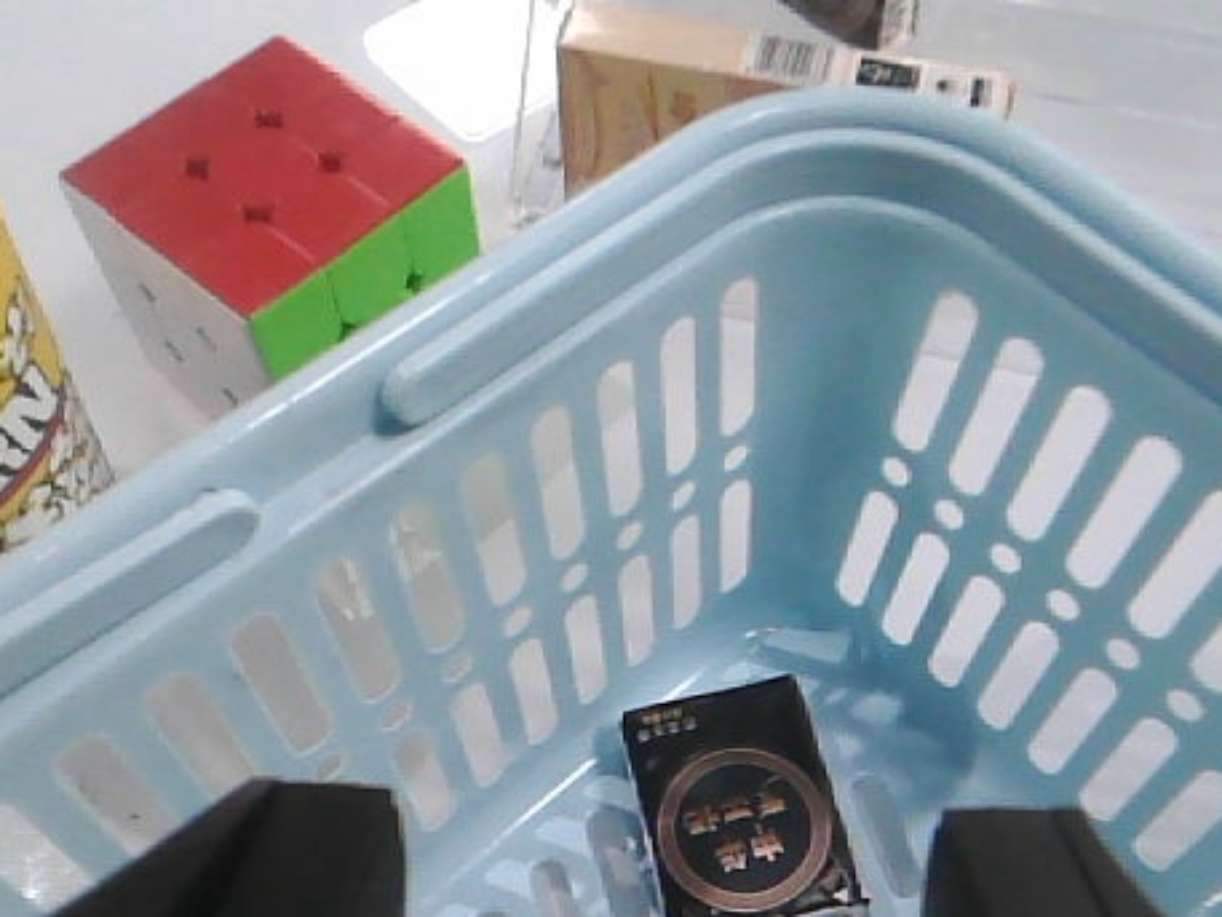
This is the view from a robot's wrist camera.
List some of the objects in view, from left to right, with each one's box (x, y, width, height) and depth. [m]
1. red and green cube: [64, 37, 415, 375]; 0.402 m
2. brown cardboard box: [559, 3, 454, 192]; 0.453 m

